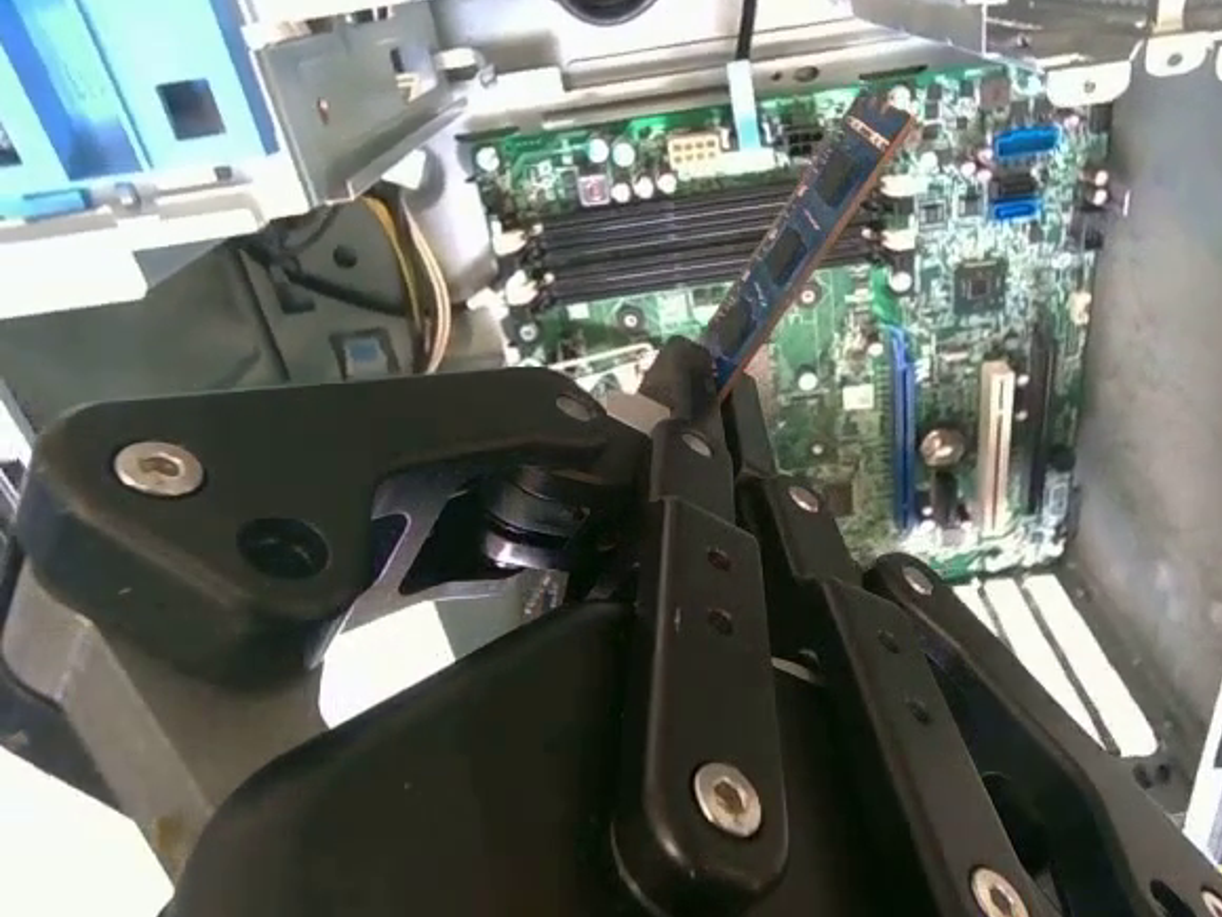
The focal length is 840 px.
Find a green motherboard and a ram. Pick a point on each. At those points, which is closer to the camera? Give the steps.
Green motherboard: pixel (928, 332), depth ~ 35.7 cm
Ram: pixel (810, 228), depth ~ 14.2 cm
Depths: 14.2 < 35.7
Closer to the camera: ram
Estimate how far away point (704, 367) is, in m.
0.15
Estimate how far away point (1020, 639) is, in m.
0.38
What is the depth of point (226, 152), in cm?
16.8
